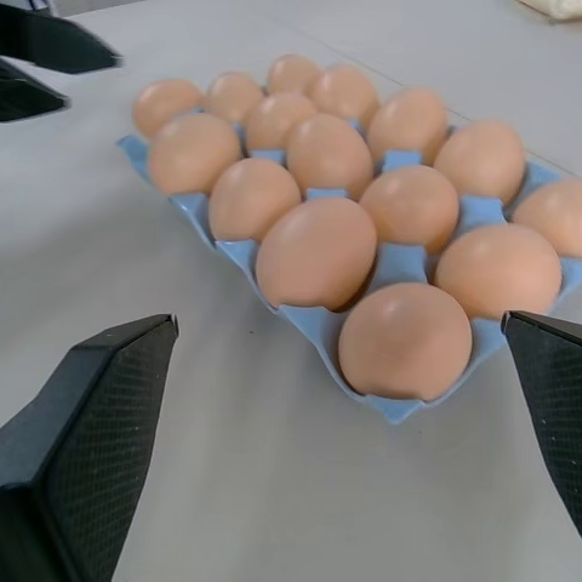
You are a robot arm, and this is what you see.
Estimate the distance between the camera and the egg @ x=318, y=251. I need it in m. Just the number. 0.175
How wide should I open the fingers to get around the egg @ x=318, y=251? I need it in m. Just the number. 0.044
